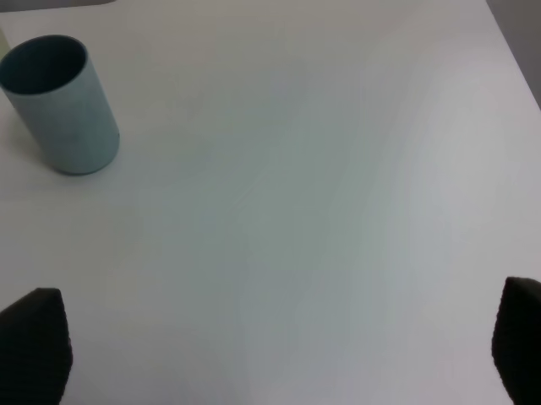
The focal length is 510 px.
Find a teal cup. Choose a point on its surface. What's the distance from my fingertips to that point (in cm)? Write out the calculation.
Where the fingertips would meet: at (288, 335), depth ≈ 12.0 cm
Teal cup: at (61, 102), depth ≈ 37.5 cm
Forward = object depth - fingertip depth = 37.5 - 12.0 = 25.5 cm
Right of the fingertips ≈ -15.6 cm
Down from the fingertips ≈ -10.6 cm
Total distance = sqrt(forward^2 + right^2 + down^2) = sqrt(25.5^2 + (-15.6)^2 + (-10.6)^2) = 31.7 cm
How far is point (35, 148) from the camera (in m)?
0.46
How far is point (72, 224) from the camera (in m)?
0.41
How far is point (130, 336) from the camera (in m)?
0.35
